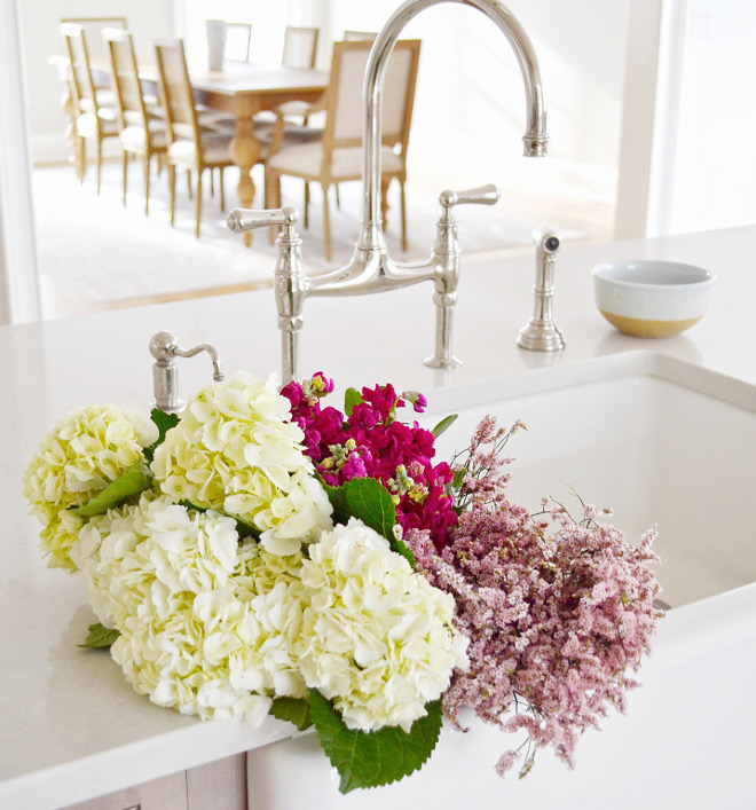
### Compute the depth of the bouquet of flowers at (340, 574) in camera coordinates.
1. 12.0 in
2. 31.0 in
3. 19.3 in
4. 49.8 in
4.

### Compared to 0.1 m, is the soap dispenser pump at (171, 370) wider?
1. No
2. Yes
1.

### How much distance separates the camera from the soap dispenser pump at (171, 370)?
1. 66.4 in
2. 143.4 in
1.

